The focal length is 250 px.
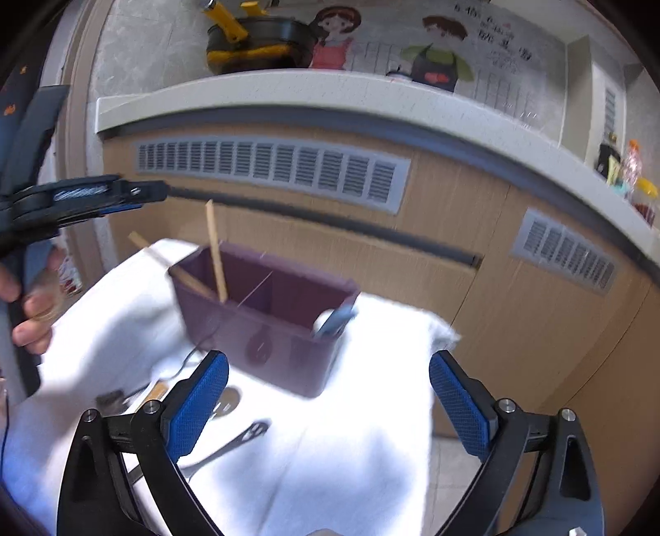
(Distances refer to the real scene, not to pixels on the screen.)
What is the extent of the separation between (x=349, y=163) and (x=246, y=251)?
189 mm

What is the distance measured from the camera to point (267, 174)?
0.37 m

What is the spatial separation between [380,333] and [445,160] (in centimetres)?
26.2

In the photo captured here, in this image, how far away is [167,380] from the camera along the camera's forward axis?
0.23 meters

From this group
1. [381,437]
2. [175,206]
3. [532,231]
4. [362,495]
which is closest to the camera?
[362,495]

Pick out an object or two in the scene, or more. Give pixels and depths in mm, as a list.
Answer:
- pale ledge [288,86]: 273 mm
- blue-handled utensil [334,321]: 179 mm
- white cloth [350,432]: 222 mm
- purple divided caddy [263,329]: 207 mm
- spoon [227,401]: 227 mm
- dark metal utensil [243,437]: 200 mm

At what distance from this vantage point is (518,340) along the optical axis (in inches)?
15.20

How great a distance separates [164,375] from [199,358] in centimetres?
5.0

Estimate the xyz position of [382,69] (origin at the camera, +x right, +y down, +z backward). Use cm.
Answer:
(18.8, -72.9, -63.8)

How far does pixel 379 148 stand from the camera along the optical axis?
1.024ft

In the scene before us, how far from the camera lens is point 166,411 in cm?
6.3

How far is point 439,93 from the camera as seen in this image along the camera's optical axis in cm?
23.0

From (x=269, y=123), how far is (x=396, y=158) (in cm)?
19.8

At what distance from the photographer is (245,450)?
0.619ft

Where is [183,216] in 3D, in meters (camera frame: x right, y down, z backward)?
(-0.306, -0.134, -0.463)

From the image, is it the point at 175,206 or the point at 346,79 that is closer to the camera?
the point at 346,79

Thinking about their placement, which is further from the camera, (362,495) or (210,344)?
(210,344)

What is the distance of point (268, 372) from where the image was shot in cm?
24.2
